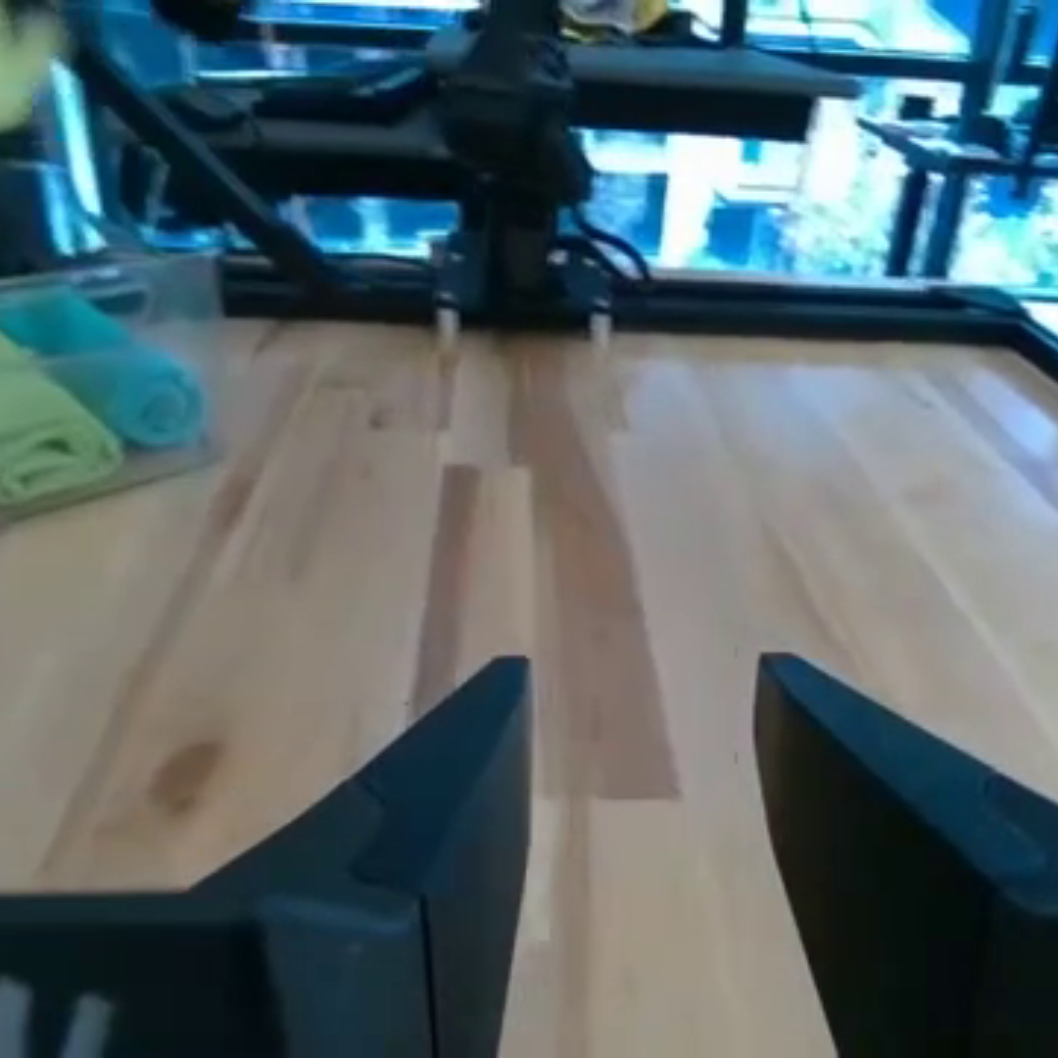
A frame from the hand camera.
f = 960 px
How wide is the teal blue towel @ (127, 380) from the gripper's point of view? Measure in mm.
About 38 millimeters across.
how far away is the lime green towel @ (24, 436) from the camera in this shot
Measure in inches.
Roughly 16.3 inches from the viewpoint.
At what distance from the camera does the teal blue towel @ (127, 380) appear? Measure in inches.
Its depth is about 17.8 inches.
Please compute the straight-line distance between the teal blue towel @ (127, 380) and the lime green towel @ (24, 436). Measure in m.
I get 0.057 meters.
